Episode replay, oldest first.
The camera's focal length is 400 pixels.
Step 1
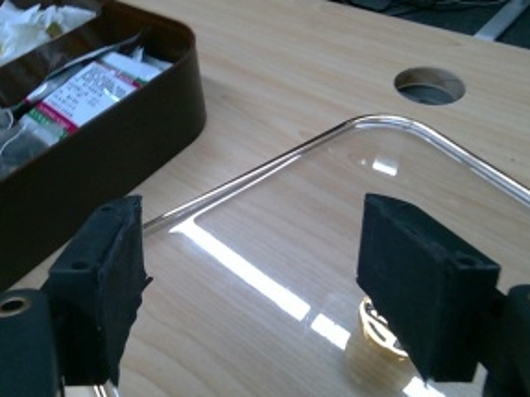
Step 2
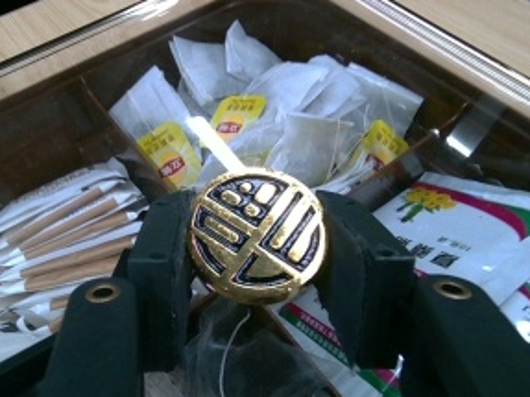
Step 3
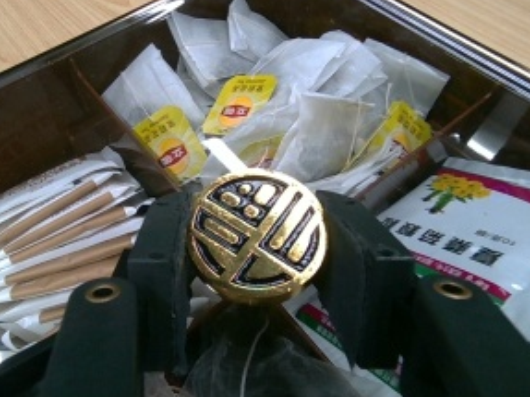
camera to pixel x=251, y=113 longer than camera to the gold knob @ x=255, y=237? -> Yes
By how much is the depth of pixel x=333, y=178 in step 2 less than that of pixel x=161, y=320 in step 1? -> 0.034 m
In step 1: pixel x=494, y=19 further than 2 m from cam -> No
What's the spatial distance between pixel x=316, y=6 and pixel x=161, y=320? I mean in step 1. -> ~0.348 m
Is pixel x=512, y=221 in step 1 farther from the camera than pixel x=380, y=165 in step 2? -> Yes
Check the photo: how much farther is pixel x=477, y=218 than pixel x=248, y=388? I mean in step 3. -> ~0.046 m
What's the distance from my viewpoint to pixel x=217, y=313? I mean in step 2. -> ~0.129 m
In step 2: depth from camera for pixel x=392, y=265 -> ~0.074 m
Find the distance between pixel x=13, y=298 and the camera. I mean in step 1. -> ~0.062 m
